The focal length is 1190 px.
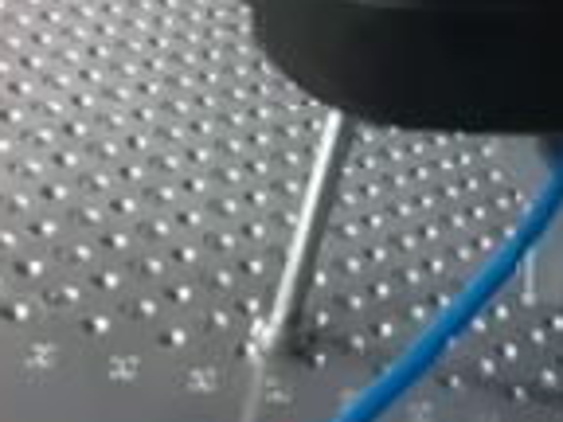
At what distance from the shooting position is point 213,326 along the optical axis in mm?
342

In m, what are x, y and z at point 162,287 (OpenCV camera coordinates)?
(-0.033, 0.022, 0.348)

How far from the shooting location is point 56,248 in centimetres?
35.3

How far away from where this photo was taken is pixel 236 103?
453 mm

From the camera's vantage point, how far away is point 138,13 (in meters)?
0.50

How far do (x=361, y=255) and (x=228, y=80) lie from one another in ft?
0.38

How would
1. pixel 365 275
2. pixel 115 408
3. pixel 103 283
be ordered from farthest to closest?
1. pixel 365 275
2. pixel 103 283
3. pixel 115 408

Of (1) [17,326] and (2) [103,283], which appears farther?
(2) [103,283]

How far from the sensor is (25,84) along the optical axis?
42.8 cm

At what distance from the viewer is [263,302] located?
0.35 m

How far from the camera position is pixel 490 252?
1.325 feet

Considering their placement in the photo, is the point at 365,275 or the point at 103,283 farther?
the point at 365,275

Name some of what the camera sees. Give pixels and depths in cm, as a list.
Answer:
- thin post [306, 244]: 32.2 cm

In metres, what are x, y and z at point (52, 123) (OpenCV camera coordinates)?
(-0.074, -0.029, 0.410)

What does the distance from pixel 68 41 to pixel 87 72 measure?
2.2 cm

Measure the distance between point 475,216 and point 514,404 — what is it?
104mm

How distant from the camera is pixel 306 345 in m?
0.34

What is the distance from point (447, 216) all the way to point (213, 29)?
0.14 meters
